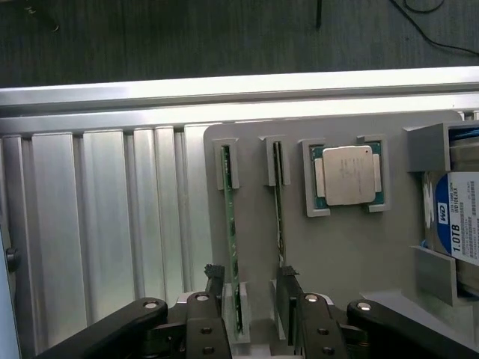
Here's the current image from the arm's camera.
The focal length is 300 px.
From the camera's view, which side of the silver processor chip seen at (348, 164) should you push, left or right, to slide it toward the blue-white label seen at (456, 209)?
left
If the silver processor chip seen at (348, 164) tows the blue-white label seen at (456, 209) behind it, which way is the pair heading in the image, right or left?
left
